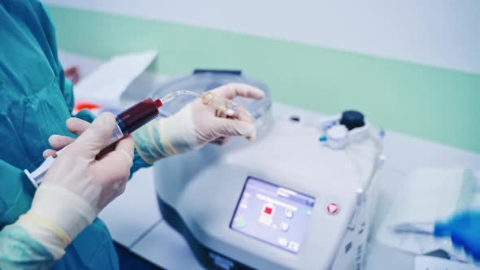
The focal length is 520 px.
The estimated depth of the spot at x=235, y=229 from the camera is 87.9cm.
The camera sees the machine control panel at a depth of 87.7cm.
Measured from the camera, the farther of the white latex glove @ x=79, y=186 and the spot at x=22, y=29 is the spot at x=22, y=29.
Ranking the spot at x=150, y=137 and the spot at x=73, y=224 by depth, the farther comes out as the spot at x=150, y=137.
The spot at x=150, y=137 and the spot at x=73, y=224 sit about 25.1cm from each other.
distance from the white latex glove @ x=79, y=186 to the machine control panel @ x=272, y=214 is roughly 32.8cm
